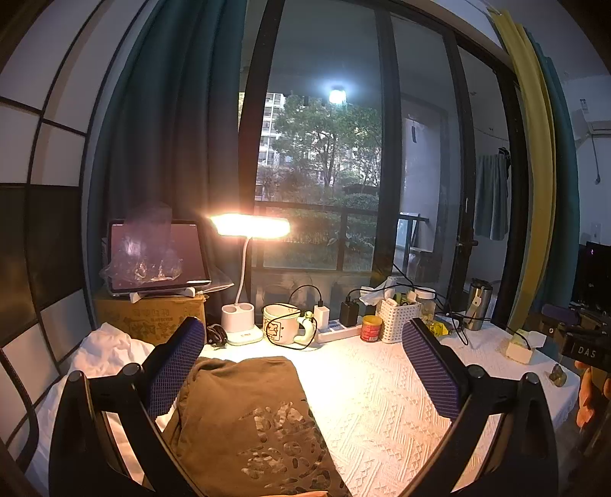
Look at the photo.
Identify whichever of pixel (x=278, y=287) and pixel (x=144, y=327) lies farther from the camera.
Pixel (x=278, y=287)
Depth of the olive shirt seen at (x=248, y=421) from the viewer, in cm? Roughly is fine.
28 centimeters
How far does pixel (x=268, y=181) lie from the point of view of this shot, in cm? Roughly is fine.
64 centimeters
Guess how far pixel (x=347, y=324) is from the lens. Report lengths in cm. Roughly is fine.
63 centimeters
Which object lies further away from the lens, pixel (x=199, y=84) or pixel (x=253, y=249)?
Pixel (x=253, y=249)
